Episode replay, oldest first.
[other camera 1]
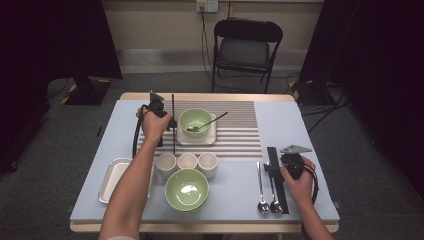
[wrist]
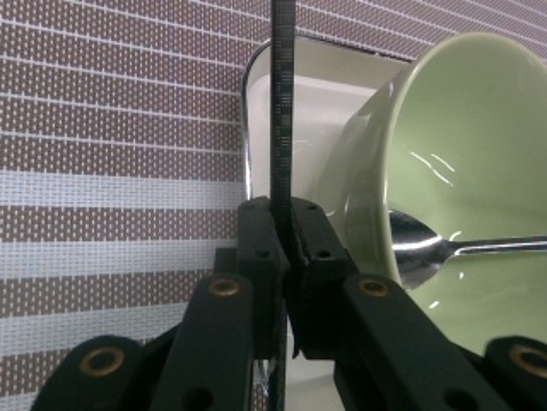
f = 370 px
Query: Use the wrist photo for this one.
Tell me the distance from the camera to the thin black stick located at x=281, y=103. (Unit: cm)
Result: Roughly 9.1 centimetres.
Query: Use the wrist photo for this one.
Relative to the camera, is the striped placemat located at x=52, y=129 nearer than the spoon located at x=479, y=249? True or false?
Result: True.
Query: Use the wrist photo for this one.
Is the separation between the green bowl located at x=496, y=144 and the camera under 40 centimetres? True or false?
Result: True.
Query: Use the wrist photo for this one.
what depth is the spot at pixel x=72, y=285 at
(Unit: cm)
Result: That's 11.4 centimetres.
